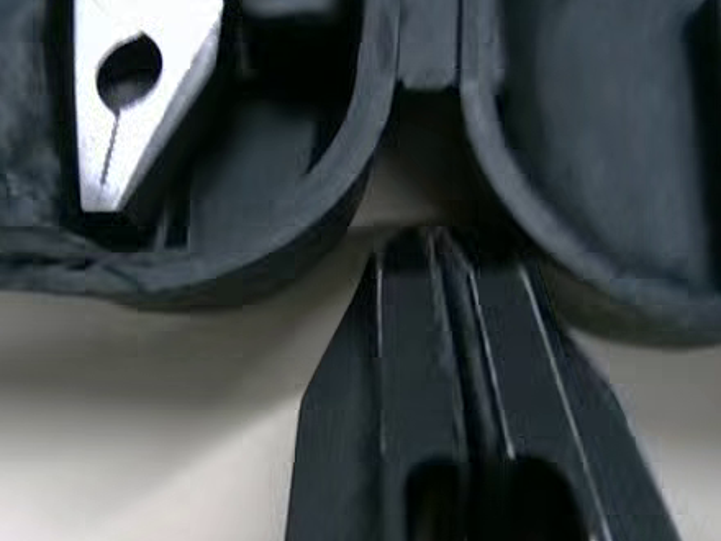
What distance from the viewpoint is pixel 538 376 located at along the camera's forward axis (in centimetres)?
6.2

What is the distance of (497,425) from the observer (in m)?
0.06

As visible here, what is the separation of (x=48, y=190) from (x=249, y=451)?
0.145ft

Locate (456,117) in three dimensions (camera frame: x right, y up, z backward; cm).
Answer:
(1.3, 2.0, -8.4)

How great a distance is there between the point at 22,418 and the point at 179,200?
0.04 meters

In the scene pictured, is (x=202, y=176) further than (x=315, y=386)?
Yes

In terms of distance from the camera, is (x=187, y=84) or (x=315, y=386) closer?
(x=315, y=386)

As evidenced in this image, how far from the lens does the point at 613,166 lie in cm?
9.7

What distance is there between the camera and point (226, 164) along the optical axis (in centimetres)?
9.3

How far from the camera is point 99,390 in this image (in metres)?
0.10

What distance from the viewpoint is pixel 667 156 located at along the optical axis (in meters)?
0.10

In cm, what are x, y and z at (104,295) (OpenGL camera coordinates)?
(-2.8, -0.3, -7.1)

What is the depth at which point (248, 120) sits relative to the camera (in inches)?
3.76

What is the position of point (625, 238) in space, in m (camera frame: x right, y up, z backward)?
(0.039, 0.005, -0.092)

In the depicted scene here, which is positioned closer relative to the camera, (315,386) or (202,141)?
(315,386)

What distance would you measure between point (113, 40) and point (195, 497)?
0.210 ft

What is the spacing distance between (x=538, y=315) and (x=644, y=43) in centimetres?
6.2

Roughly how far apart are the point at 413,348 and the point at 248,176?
41mm

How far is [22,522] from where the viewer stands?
95 mm

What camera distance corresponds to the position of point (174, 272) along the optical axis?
2.84 inches
